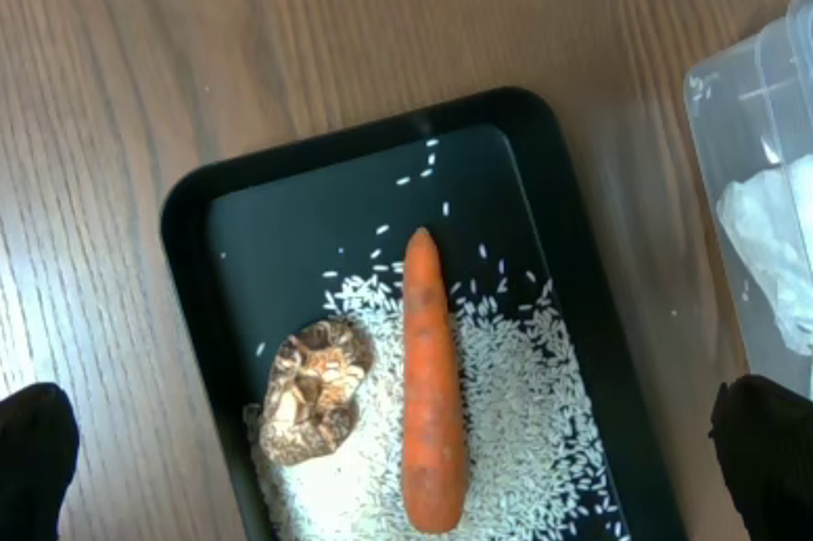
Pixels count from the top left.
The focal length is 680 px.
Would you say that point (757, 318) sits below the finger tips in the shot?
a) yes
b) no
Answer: b)
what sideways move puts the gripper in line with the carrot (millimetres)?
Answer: 16 mm to the right
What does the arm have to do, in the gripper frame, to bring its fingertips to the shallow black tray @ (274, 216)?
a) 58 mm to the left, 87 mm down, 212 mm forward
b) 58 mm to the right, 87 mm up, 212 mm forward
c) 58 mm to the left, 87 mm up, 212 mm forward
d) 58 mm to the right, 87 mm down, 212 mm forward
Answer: a)
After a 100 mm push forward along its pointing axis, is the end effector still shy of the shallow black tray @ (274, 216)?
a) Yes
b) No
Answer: a)
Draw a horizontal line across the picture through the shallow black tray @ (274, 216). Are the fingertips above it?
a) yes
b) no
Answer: b)
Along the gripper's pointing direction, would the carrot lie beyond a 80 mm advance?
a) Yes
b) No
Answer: a)
